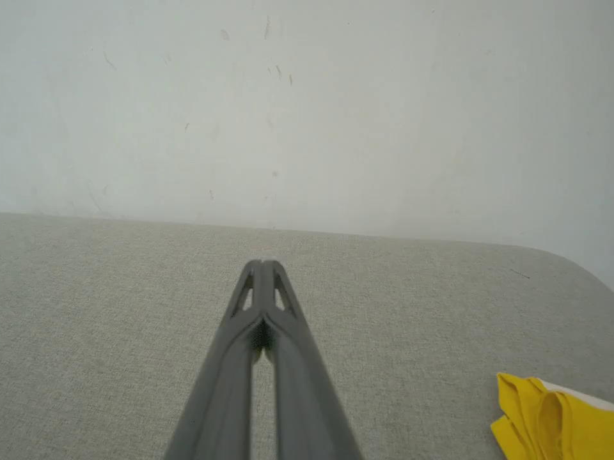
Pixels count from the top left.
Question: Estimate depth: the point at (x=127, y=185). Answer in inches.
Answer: 23.9 in.

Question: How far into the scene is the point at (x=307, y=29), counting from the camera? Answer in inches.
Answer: 17.6 in.

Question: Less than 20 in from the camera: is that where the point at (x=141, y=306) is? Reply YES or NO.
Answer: YES.

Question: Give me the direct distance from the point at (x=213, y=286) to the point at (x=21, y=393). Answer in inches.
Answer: 7.1 in.

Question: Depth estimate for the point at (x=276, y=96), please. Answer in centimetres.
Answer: 50.1 cm.

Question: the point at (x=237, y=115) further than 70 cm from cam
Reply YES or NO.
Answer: NO.

